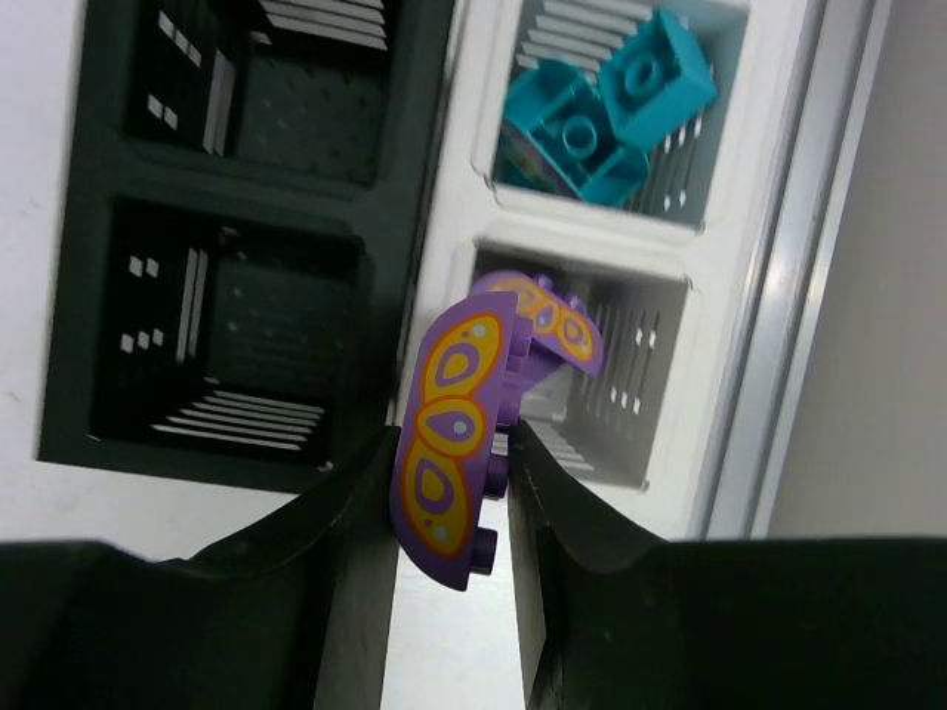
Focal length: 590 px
Question: From the wrist camera's view, if the gripper slides left, is it moving away from or toward the metal rail @ [799, 266]?
Answer: away from

Question: After spinning the image a full circle, would the black bins @ [222, 222] lie left or right of centre?
Answer: left

